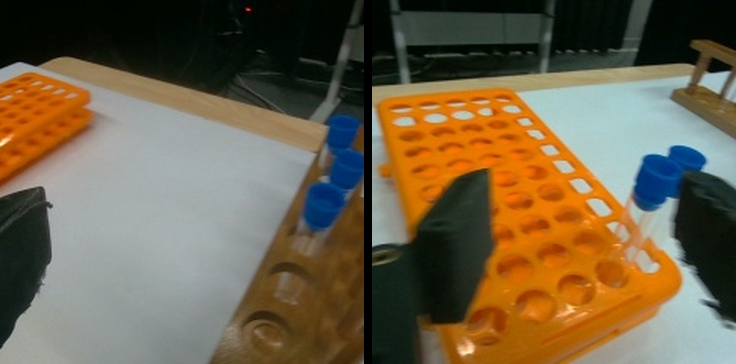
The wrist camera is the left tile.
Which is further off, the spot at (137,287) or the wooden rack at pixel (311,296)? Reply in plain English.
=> The spot at (137,287) is farther.
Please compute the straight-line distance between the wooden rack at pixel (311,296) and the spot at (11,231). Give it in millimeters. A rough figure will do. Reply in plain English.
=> I get 135 mm.
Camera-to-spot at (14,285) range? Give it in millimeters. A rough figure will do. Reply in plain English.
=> Approximately 69 mm.
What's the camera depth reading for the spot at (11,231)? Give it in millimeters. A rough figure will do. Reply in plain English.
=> 68 mm or so.
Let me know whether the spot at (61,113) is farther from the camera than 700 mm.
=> No.
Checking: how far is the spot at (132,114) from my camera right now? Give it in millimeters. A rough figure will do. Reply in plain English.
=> It's 446 mm away.
